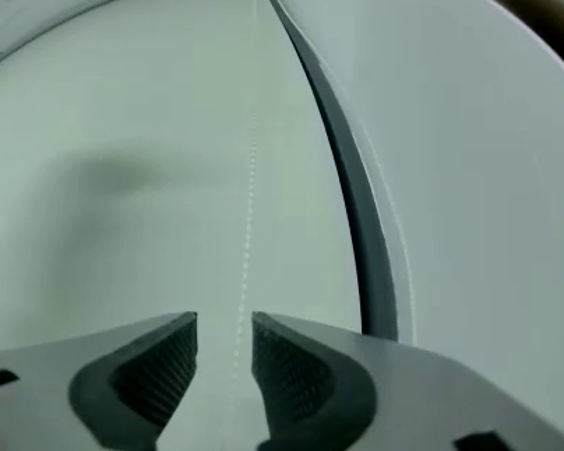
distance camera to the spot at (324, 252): 10.6 inches
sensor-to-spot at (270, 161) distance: 11.6 inches
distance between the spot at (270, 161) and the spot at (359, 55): 8.3 inches
